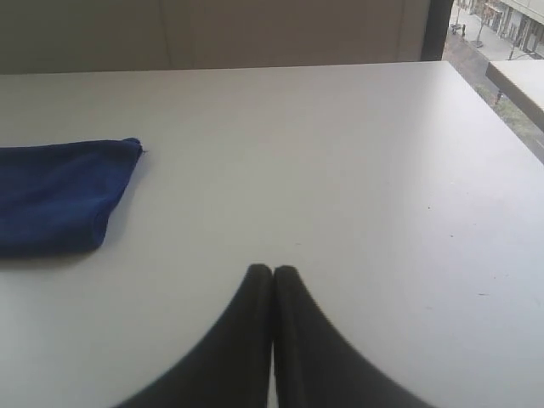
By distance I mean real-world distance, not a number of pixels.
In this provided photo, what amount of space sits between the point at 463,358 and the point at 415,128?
315 mm

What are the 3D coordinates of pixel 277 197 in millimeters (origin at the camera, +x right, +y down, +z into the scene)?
(6, 12, 415)

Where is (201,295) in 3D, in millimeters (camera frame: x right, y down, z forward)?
(-52, 83, 318)

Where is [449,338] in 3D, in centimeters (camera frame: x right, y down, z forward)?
(11.8, 10.1, 28.0)

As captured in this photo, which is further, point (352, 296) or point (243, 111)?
point (243, 111)

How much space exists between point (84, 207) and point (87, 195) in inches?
1.21

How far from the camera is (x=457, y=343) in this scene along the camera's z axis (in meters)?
0.276

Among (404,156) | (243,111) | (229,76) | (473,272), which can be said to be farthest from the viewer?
(229,76)

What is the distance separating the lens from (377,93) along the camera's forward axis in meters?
0.610

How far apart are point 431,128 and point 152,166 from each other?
1.107ft

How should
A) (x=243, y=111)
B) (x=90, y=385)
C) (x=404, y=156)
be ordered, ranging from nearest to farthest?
(x=90, y=385) → (x=404, y=156) → (x=243, y=111)

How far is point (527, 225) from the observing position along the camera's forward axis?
0.368m

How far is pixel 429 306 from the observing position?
30.2 cm

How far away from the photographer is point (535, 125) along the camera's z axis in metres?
0.590

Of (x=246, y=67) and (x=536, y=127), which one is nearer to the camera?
(x=536, y=127)

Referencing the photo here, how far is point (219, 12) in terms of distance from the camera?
0.710m

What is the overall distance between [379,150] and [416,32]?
37.7 centimetres

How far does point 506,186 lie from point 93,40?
673 mm

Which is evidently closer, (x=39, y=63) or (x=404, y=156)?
(x=404, y=156)

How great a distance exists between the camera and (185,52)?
2.447ft

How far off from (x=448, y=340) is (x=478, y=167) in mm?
230

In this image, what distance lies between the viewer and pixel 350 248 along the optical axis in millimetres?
353

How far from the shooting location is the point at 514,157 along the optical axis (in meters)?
0.458
